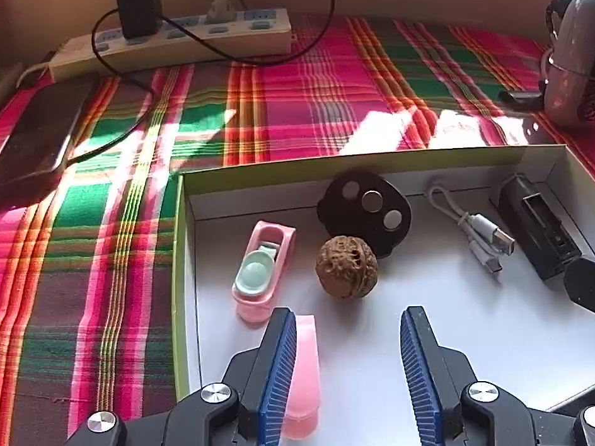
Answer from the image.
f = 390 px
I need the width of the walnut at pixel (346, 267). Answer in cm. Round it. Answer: 3 cm
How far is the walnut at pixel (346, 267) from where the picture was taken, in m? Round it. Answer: 0.16 m
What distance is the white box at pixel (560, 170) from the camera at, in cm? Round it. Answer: 24 cm
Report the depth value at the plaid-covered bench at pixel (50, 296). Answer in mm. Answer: 160 mm
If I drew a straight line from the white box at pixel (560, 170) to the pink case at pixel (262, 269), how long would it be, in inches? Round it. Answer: 8 in
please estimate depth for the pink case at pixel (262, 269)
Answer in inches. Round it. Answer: 6 in
